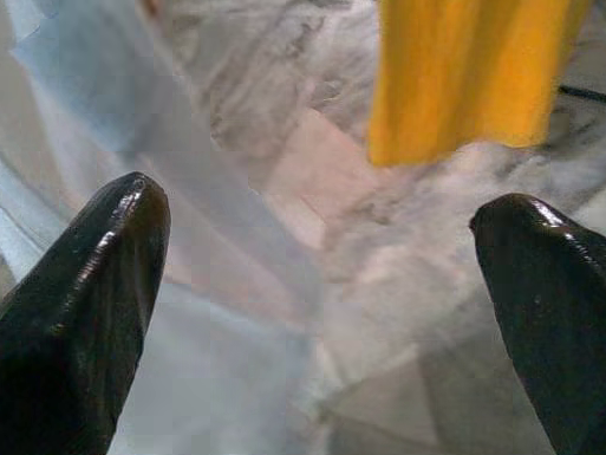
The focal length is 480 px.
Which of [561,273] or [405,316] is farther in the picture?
[405,316]

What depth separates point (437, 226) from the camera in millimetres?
973

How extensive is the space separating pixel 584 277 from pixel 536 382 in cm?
2.0

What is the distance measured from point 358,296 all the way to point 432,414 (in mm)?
233

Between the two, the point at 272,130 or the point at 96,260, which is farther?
the point at 272,130

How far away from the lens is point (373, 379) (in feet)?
2.736

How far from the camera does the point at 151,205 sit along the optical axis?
0.089 meters

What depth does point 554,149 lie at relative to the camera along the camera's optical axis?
1053 millimetres

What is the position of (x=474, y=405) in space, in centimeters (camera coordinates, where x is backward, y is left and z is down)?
(-80.9, -28.2, 29.3)

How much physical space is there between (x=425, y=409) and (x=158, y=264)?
2.655 ft

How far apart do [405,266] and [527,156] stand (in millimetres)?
392

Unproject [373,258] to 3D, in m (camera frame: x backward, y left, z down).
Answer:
(-0.949, -0.139, 0.060)

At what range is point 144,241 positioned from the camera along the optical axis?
8.2 cm

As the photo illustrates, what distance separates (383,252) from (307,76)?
0.609 metres

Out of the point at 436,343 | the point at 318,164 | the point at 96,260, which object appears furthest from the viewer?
the point at 318,164

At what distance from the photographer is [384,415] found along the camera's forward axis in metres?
0.809

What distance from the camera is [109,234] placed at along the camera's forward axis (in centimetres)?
7.3

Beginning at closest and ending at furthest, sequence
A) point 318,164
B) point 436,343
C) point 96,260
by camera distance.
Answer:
point 96,260, point 436,343, point 318,164

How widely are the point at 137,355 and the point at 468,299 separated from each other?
87.6cm

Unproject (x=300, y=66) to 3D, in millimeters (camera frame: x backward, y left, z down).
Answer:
(-1343, 6, -459)

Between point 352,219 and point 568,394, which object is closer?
point 568,394

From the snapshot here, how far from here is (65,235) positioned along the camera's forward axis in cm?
7.4

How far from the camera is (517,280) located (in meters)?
0.087
